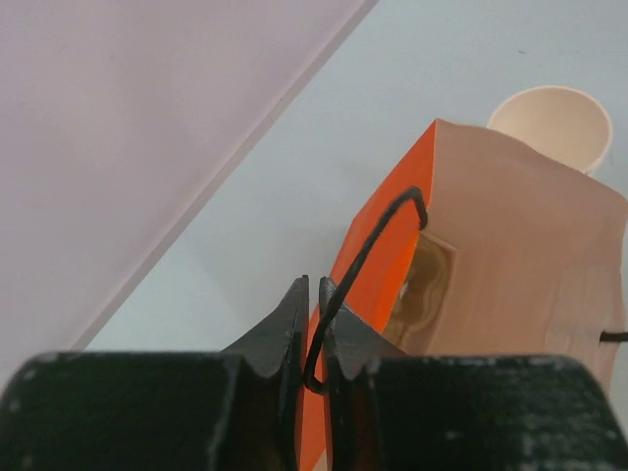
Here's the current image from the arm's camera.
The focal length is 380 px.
Operator: how much deeper in the frame is the surface at x=379, y=168 than the surface at x=278, y=332
In centimetres, please.
Robot: 41.9
Operator: What's the distance from my viewpoint to the surface at x=196, y=294, in centimetres?
Robot: 54.0
Operator: Which lies at a shorter distance from the camera: the surface at x=544, y=144 or the surface at x=272, y=127?
Robot: surface at x=544, y=144
Operator: Determine whether the surface at x=296, y=140 is positioned at a distance of less than 100 cm from the camera. Write 1 for yes and 0 for no.
Robot: 1
Operator: depth from camera for the surface at x=77, y=346
In centimetres, please.
Robot: 59.1
Operator: how far apart the surface at x=196, y=294 and the surface at x=296, y=140
In centimetres, please.
Robot: 26.4
